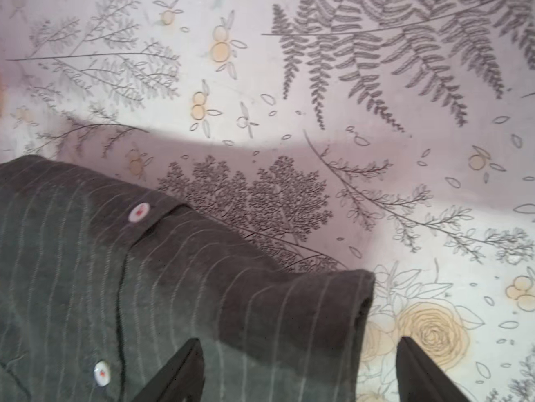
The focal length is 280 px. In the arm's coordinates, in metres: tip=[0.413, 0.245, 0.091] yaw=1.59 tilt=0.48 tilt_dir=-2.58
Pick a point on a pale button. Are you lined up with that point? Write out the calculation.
Pale button: pixel (101, 369)
Where the gripper would land: (329, 279)
Gap right in the picture ≈ -0.126 m
Gap up in the picture ≈ -0.045 m
Picture right, in the arm's axes = (cos(yaw), sin(yaw)) = (cos(1.59), sin(1.59)) = (-0.019, 1.000)
Picture up, in the arm's axes = (-sin(yaw), cos(yaw)) = (-1.000, -0.019)
Move = gap right × picture right + gap up × picture up = -0.126 × (-0.019, 1.000) + (-0.045) × (-1.000, -0.019) = (0.047, -0.125) m
Goal = tip + move = (0.413, 0.245) + (0.047, -0.125) = (0.460, 0.120) m
Length of the move = √(0.047² + (-0.125)²) = 0.134 m
Lined up (within 0.02 m)? 0.134 ≥ 0.02, so no
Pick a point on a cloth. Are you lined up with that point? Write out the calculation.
Cloth: pixel (87, 287)
Where the gripper would land: (329, 279)
Gap right in the picture ≈ -0.132 m
Gap up in the picture ≈ 0.000 m
Picture right, in the arm's axes = (cos(yaw), sin(yaw)) = (cos(1.59), sin(1.59)) = (-0.019, 1.000)
Picture up, in the arm's axes = (-sin(yaw), cos(yaw)) = (-1.000, -0.019)
Move = gap right × picture right + gap up × picture up = -0.132 × (-0.019, 1.000) + 0.000 × (-1.000, -0.019) = (0.003, -0.132) m
Goal = tip + move = (0.413, 0.245) + (0.003, -0.132) = (0.416, 0.113) m
Length of the move = √(0.003² + (-0.132)²) = 0.132 m
Lined up (within 0.02 m)? 0.132 ≥ 0.02, so no
